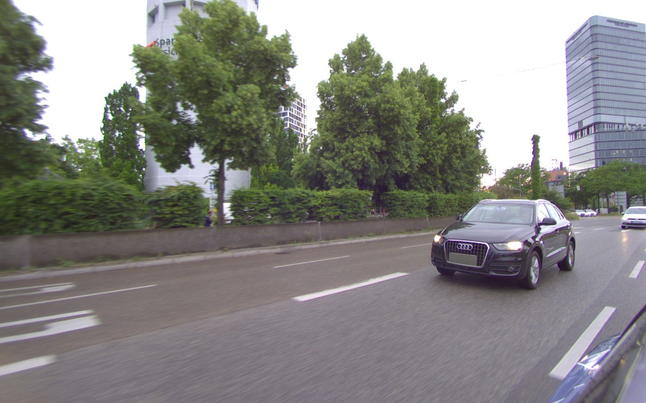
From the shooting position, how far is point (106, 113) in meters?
40.9

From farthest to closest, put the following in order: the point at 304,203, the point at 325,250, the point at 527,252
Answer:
1. the point at 304,203
2. the point at 325,250
3. the point at 527,252

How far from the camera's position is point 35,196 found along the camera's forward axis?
8987mm

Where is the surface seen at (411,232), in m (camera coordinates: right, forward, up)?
(5.15, 19.69, -1.72)

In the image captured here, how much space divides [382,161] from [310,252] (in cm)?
1318

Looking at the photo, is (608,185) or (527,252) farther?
(608,185)

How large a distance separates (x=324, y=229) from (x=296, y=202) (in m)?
1.76

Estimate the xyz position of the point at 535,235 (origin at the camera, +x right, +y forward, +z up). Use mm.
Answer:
(3746, 5969, -577)

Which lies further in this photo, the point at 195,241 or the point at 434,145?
the point at 434,145

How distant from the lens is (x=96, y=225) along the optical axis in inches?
390

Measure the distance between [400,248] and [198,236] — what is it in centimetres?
710

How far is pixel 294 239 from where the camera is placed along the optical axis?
46.3ft

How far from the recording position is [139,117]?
12787 millimetres

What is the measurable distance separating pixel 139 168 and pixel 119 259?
37.3 meters

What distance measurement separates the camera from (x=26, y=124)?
1071 cm

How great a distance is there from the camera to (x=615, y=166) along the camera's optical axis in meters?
80.7

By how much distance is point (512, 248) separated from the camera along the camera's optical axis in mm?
5803

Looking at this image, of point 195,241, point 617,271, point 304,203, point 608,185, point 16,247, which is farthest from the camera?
point 608,185

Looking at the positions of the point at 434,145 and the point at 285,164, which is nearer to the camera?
the point at 434,145

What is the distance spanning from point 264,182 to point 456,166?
25.1 m

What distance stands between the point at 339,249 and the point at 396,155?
9992 mm

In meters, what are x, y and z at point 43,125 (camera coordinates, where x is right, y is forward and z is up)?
(-10.24, 12.15, 2.68)

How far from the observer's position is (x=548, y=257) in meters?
6.42
